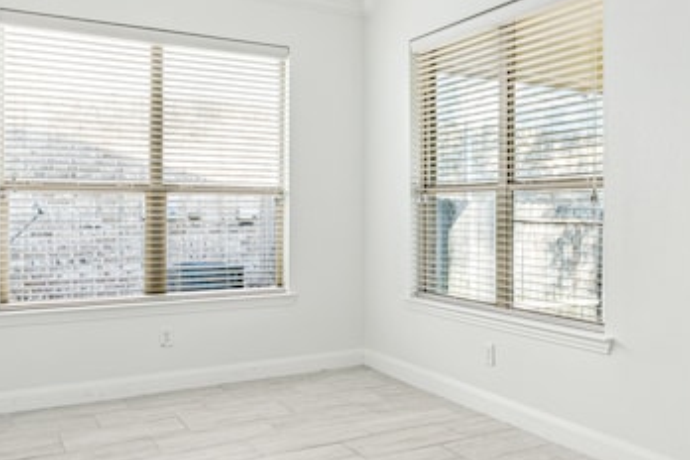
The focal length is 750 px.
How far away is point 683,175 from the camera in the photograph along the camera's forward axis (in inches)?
119

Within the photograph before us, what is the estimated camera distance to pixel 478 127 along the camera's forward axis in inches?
176

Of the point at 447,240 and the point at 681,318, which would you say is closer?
the point at 681,318

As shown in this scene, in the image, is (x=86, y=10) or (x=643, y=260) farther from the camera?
(x=86, y=10)

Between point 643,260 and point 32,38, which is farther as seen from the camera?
point 32,38

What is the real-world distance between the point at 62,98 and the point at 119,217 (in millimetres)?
813

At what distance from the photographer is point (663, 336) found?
10.3ft

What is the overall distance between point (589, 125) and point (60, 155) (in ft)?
10.5

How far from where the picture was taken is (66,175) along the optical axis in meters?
4.84

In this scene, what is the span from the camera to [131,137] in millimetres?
4995

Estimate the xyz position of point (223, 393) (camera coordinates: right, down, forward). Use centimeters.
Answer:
(-77, 105, 498)

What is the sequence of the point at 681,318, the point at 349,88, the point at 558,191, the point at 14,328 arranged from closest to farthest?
the point at 681,318, the point at 558,191, the point at 14,328, the point at 349,88

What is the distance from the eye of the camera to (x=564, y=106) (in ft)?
12.4

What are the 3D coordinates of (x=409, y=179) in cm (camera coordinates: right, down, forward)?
(45, -35, 510)

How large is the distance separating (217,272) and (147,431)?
1.36m

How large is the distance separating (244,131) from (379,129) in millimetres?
964

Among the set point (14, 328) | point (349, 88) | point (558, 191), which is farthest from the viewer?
point (349, 88)

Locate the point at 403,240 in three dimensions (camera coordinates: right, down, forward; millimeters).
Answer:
(416, 74, 5184)

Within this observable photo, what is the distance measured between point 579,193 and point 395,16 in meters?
2.19

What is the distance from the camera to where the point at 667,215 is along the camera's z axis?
3.10 meters

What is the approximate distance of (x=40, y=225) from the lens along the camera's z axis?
4.80 metres

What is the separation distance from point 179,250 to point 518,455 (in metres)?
2.68

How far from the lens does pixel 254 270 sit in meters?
5.43
